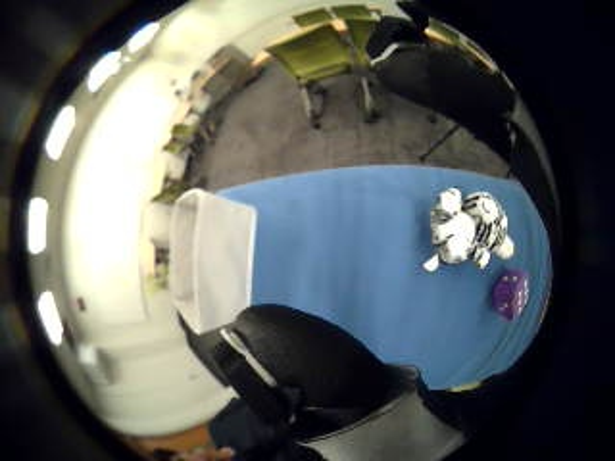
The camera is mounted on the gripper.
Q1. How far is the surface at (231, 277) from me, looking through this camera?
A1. The surface at (231, 277) appears at a camera distance of 359 mm.

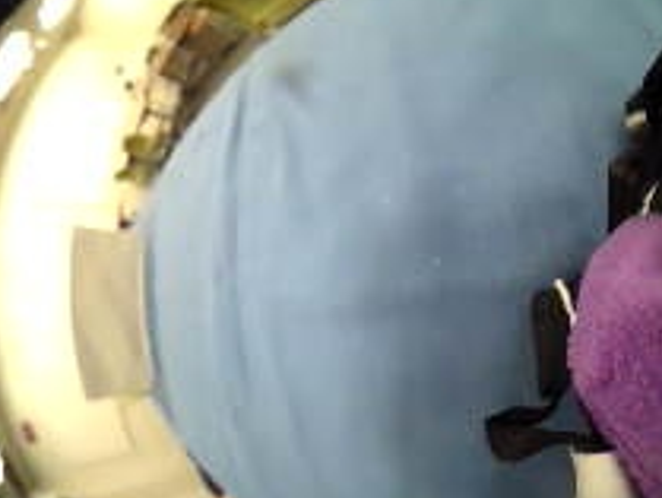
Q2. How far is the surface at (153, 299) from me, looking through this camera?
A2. The surface at (153, 299) appears at a camera distance of 341 mm.

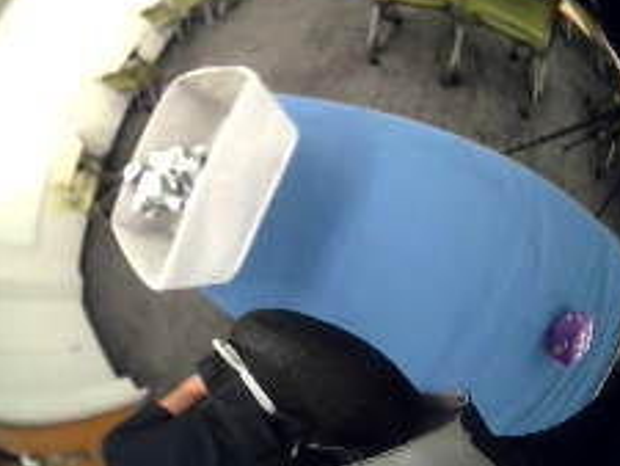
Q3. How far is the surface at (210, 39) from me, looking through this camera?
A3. The surface at (210, 39) appears at a camera distance of 1454 mm.

